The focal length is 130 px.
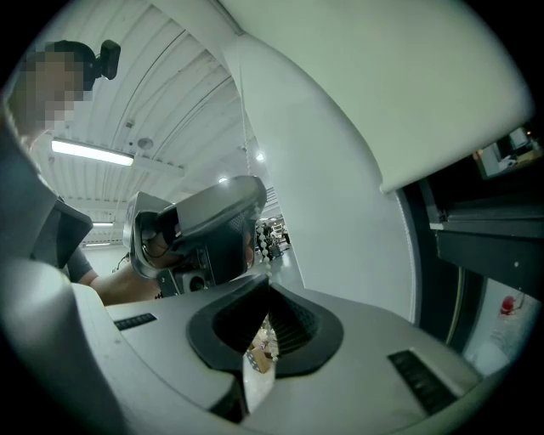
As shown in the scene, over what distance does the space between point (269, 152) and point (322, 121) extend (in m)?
0.15

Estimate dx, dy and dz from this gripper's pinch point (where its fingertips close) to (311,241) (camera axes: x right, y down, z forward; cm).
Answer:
(9.9, 0.3, 16.1)

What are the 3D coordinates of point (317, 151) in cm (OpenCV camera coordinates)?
(10.8, -14.5, 26.0)

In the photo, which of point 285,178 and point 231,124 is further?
point 231,124

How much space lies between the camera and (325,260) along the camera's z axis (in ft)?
0.84

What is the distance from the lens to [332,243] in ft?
0.82

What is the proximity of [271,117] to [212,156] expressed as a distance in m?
1.93

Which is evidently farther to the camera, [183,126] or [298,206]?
[183,126]

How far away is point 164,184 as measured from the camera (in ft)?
7.40

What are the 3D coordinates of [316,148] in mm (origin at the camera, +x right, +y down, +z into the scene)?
(107, -154, 260)

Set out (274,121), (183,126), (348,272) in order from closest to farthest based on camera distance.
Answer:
(348,272) < (274,121) < (183,126)

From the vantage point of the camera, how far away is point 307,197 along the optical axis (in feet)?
0.89

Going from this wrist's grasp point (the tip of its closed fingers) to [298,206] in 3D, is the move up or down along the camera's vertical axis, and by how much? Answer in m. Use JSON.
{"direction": "up", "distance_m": 0.076}

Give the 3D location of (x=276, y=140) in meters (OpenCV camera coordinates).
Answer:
(0.019, -0.194, 0.299)

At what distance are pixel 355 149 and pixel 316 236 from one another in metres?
0.21

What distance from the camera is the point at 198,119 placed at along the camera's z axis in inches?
50.51

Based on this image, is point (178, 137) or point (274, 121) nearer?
point (274, 121)

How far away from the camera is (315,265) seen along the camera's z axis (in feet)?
0.86

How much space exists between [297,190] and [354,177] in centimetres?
12.4

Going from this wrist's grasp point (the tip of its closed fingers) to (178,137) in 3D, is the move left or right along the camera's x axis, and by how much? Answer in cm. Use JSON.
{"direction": "left", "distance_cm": 125.8}

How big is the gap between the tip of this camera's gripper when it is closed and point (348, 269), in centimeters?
22.4

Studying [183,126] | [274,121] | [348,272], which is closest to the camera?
[348,272]

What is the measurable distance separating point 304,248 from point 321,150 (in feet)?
0.73

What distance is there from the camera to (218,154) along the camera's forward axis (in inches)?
71.75

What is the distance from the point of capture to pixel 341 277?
0.24 m

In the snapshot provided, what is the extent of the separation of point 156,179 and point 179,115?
1563 mm

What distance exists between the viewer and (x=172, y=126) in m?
1.19
